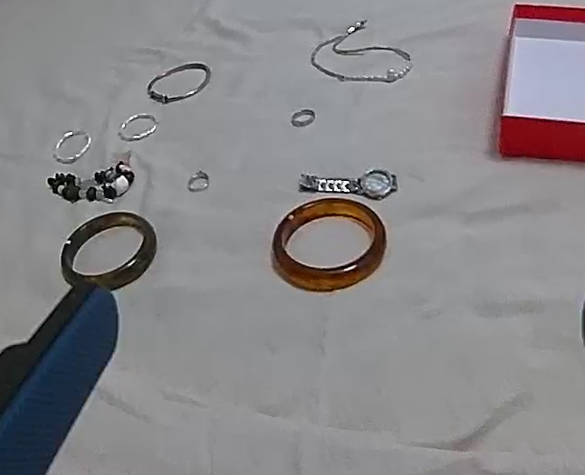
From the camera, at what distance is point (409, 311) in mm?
327

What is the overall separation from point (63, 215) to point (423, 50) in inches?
14.96

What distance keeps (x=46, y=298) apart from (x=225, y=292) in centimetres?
13.7

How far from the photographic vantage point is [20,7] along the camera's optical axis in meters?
0.849

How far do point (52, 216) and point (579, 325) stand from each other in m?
0.400

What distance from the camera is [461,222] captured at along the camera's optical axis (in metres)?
0.368

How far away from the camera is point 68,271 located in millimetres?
389

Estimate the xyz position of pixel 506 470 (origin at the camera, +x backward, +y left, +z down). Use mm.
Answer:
(-249, -102, 122)

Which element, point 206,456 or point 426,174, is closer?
point 206,456

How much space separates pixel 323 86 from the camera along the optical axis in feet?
1.670

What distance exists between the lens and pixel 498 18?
1.818 feet

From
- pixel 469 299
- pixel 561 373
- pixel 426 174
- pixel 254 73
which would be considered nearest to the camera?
pixel 561 373

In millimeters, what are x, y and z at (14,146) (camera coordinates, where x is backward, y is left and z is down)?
(-526, 292, -81)

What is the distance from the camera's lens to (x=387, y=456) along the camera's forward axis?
0.270 m

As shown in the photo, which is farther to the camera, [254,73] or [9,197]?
[254,73]

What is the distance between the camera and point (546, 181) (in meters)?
0.378

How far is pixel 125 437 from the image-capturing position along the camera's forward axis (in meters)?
0.297

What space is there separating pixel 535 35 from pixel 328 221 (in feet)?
1.055

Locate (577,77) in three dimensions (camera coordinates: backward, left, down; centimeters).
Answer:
(-45.1, -26.4, -14.1)

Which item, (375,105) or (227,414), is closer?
(227,414)

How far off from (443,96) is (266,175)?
175 mm

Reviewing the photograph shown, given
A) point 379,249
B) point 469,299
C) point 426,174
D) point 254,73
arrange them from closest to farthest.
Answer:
point 469,299 < point 379,249 < point 426,174 < point 254,73

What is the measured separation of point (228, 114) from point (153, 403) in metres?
0.285
